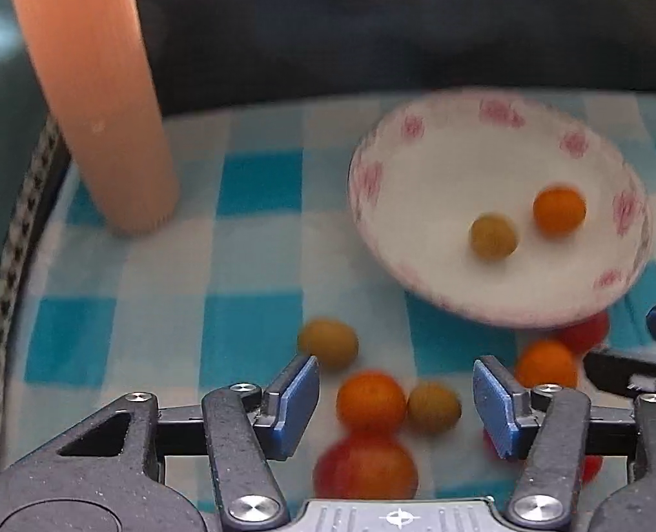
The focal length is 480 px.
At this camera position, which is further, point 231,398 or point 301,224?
point 301,224

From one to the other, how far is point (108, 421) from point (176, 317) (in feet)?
0.583

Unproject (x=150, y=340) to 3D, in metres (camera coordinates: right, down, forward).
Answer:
(-0.100, 0.041, 0.256)

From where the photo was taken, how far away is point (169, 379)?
0.242m

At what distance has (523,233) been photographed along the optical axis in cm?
27.4

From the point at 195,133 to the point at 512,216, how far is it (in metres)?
0.236

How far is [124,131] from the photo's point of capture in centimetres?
23.5

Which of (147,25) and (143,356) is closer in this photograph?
(143,356)

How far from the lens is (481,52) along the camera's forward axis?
319 mm

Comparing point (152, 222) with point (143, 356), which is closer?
point (143, 356)

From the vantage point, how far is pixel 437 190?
0.971 feet

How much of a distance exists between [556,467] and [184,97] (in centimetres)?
35.6

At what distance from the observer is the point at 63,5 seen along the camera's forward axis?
16.7 centimetres

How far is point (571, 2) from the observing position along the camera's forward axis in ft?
0.896

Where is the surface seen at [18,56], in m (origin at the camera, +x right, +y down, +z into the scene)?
(-0.208, -0.132, 0.246)

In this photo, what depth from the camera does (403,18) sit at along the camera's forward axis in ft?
0.966

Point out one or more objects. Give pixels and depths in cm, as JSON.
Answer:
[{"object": "red fruit", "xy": [367, 468], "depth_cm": 17.9}, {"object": "small yellow-green fruit", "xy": [433, 407], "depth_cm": 20.8}, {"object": "orange fruit", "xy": [372, 400], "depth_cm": 20.8}, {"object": "blue-and-white checked cloth", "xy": [246, 284], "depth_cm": 27.5}]

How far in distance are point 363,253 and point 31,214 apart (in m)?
0.223
